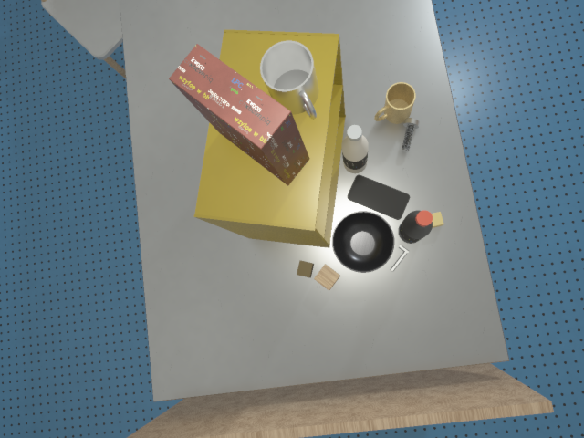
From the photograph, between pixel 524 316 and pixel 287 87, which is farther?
pixel 524 316

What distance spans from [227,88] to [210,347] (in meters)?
0.751

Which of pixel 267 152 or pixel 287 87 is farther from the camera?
pixel 287 87

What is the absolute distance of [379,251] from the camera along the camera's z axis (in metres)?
1.058

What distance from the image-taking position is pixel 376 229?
3.492 feet

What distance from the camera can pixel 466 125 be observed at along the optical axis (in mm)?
1925

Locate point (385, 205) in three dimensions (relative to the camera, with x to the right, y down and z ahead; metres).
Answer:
(0.233, -0.033, 1.072)

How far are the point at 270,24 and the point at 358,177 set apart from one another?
0.503 meters

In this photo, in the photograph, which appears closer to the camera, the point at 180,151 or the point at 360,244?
the point at 360,244

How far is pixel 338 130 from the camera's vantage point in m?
1.121

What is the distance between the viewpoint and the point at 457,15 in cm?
200.3

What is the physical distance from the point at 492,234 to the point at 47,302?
2.096 meters

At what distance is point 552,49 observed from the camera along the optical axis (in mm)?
1916

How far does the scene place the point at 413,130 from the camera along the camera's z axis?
107.4 cm

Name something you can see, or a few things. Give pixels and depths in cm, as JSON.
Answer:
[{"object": "block", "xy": [327, 276], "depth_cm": 103.2}, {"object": "mug", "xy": [289, 74], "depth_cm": 75.1}, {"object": "bowl", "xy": [362, 241], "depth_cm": 107.2}]

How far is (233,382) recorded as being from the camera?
42.33 inches

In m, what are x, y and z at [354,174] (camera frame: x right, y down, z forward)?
(0.160, -0.113, 1.103)

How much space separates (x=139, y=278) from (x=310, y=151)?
1.580 metres
